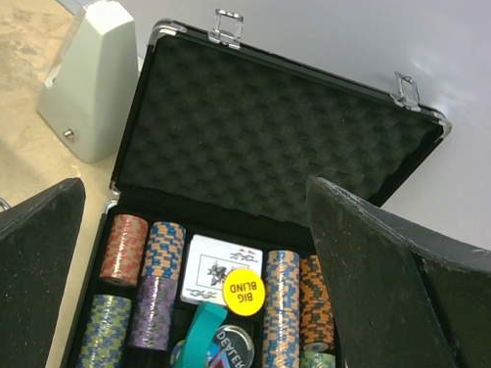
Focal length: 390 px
How far sideways must you move the gripper to be aligned with the poker chip case at <234, 121>?
a) 37 millimetres to the right
b) 37 millimetres to the left
a)
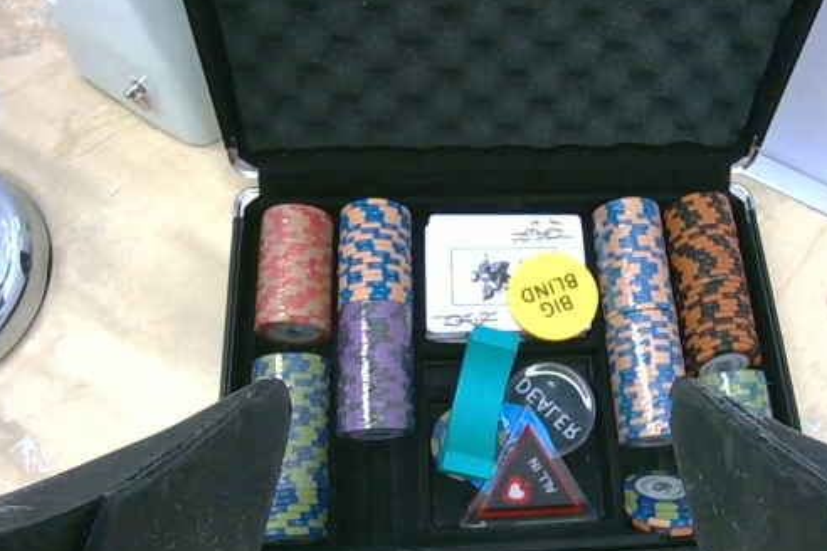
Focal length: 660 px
How far sideways must you move the gripper to be aligned with the poker chip case at <442, 56>? Roughly is fine.
20 millimetres to the left
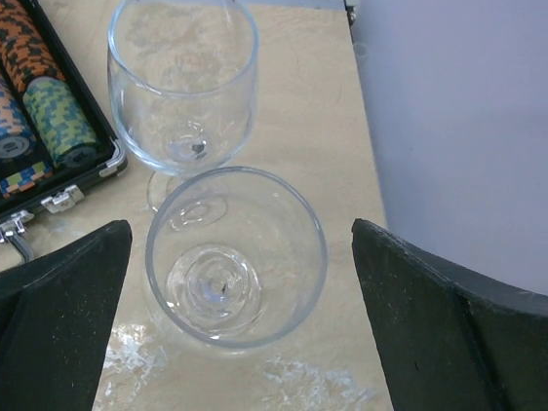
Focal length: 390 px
How far sideways must you move the gripper to be aligned with the poker chip case at <19, 138>?
a) 177 millimetres to the right
b) 177 millimetres to the left
b)
